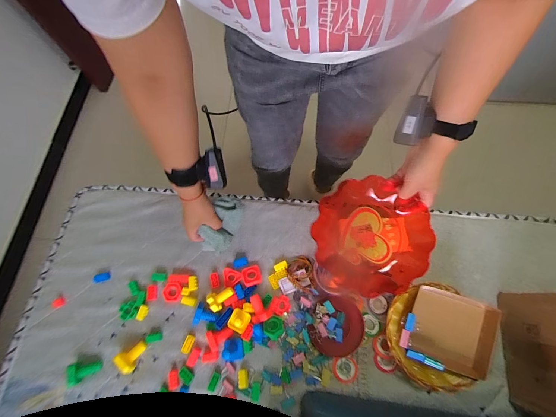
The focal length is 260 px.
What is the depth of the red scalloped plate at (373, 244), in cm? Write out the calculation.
Opposite edges: (311, 236), (435, 236)
Physical span ≈ 23.7 cm
Span in the image = 435 − 311 = 124 px
Distance from the camera = focal length × physical span / span in the image = 260 × 23.7 / 124 = 49.7 cm
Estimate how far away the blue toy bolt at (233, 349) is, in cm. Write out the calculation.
Opposite edges: (233, 337), (233, 361)
Physical span ≈ 5.2 cm
Span in the image = 361 − 337 = 24 px
Distance from the camera = focal length × physical span / span in the image = 260 × 5.2 / 24 = 56.3 cm
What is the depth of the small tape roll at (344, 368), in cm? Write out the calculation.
Opposite edges: (345, 357), (345, 384)
Physical span ≈ 5.7 cm
Span in the image = 384 − 357 = 27 px
Distance from the camera = focal length × physical span / span in the image = 260 × 5.7 / 27 = 54.9 cm
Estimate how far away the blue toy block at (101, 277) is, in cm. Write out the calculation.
Opposite edges: (93, 279), (110, 274)
Physical span ≈ 4.5 cm
Span in the image = √((110 − 93)² + (279 − 274)²) = 18 px
Distance from the camera = focal length × physical span / span in the image = 260 × 4.5 / 18 = 65.0 cm
